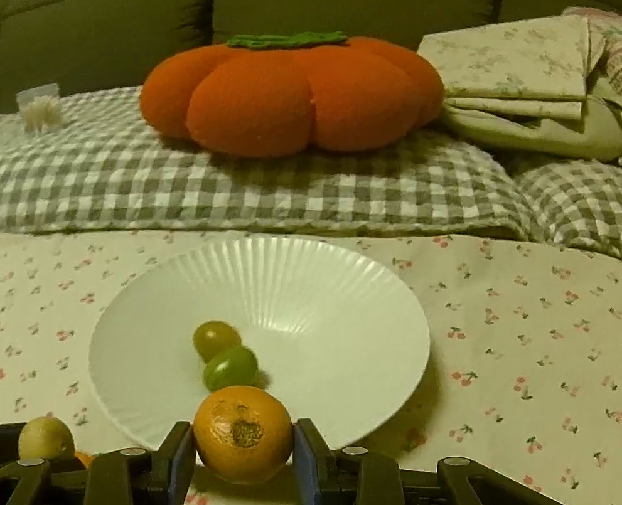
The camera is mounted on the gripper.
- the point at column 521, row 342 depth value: 32.5 centimeters
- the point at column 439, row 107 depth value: 52.6 centimeters
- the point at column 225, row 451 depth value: 11.8 centimeters
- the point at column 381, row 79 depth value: 45.0 centimeters
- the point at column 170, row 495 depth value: 8.4 centimeters
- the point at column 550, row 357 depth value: 30.8 centimeters
